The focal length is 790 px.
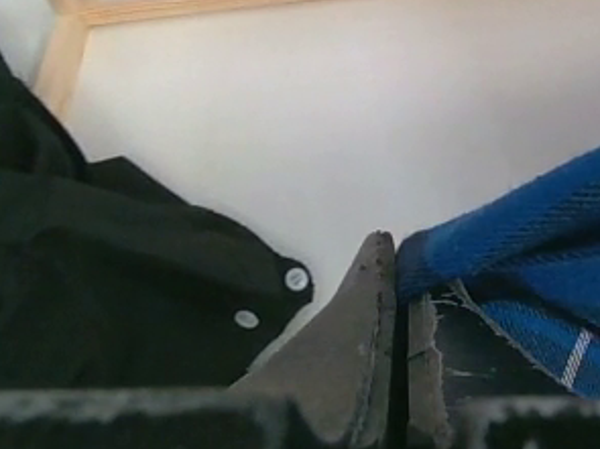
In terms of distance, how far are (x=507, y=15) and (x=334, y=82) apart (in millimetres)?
124

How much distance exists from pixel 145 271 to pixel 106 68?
0.225m

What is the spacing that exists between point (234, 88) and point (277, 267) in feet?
0.513

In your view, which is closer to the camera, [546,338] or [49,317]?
[546,338]

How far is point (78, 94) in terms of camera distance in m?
0.543

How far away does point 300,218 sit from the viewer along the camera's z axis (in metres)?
0.454

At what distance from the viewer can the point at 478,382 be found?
0.263ft

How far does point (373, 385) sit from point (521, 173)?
1.235ft

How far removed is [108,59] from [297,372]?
0.503 metres

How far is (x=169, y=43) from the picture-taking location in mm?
553

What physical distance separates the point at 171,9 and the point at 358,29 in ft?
0.444

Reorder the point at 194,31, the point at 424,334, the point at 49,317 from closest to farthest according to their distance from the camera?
the point at 424,334 → the point at 49,317 → the point at 194,31

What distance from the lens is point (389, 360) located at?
91 mm

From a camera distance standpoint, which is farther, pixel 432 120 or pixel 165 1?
pixel 165 1

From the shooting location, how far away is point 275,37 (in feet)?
1.753

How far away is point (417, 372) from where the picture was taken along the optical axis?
0.086 m

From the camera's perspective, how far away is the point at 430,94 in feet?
1.577

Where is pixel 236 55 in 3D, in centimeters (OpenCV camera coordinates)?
(-4.1, -11.3, 53.4)

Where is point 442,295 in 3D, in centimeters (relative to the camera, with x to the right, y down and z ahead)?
(2.0, 1.0, 11.2)

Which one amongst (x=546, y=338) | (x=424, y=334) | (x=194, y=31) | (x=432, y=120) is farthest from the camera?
(x=194, y=31)

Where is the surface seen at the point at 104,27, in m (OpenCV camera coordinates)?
(-0.137, -0.140, 0.575)

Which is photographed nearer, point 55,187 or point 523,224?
point 523,224

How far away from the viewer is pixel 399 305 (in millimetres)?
109
